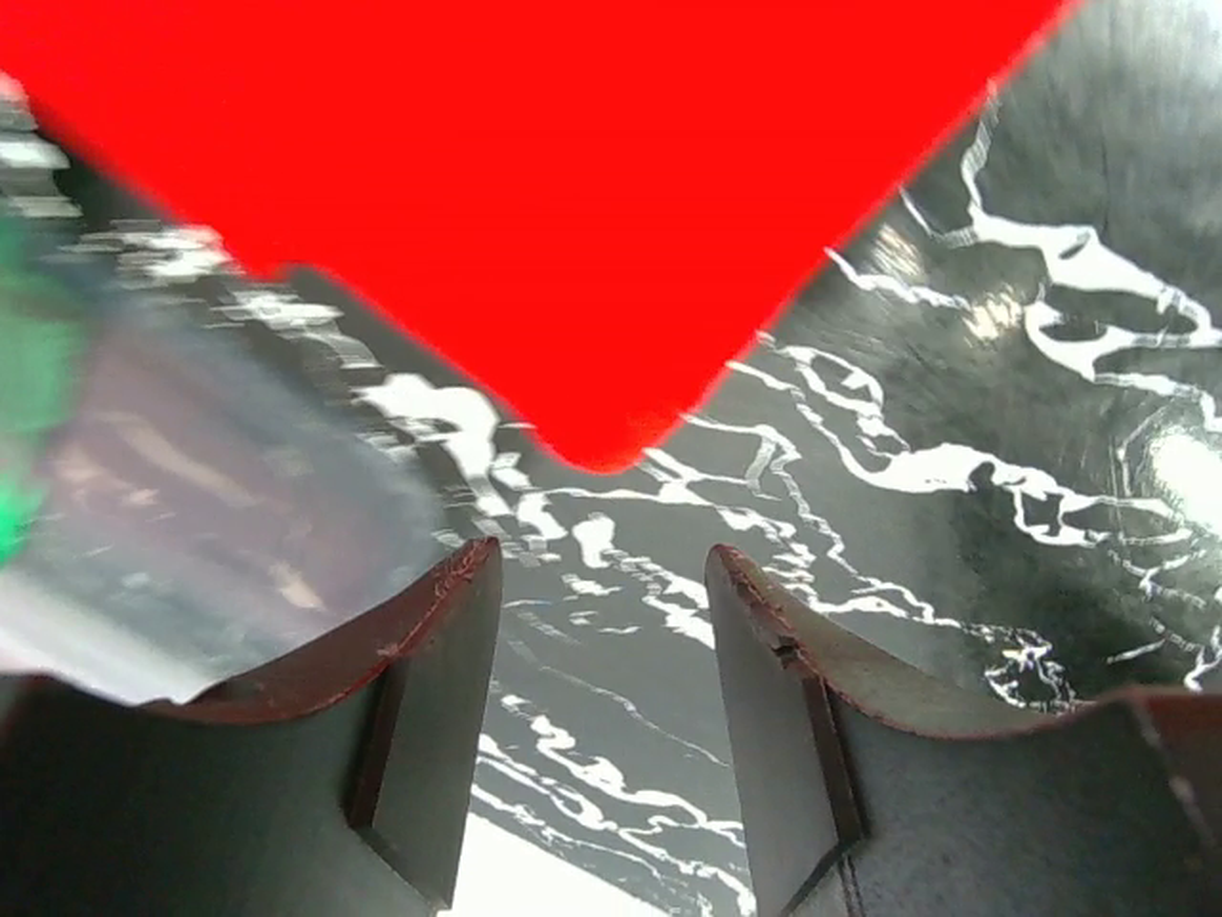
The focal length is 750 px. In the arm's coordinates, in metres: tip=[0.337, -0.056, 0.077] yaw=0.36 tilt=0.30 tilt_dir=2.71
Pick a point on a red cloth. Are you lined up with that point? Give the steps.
Red cloth: pixel (579, 195)
Where the gripper would land: (660, 392)
Offset right in the image ≈ -0.021 m
Offset up in the image ≈ 0.051 m
Image right, in the arm's axes = (cos(yaw), sin(yaw)) = (cos(0.36), sin(0.36)) = (0.936, 0.352)
Image up, in the arm's axes = (-sin(yaw), cos(yaw)) = (-0.352, 0.936)
Move = offset right · image right + offset up · image up = -0.021 · (0.936, 0.352) + 0.051 · (-0.352, 0.936) = (-0.038, 0.040) m
New position = tip + move = (0.337, -0.056) + (-0.038, 0.040) = (0.299, -0.016) m
Distance to move = √((-0.038)² + 0.040²) = 0.055 m
Lined up (within 0.02 m)? 0.055 ≥ 0.02, so no
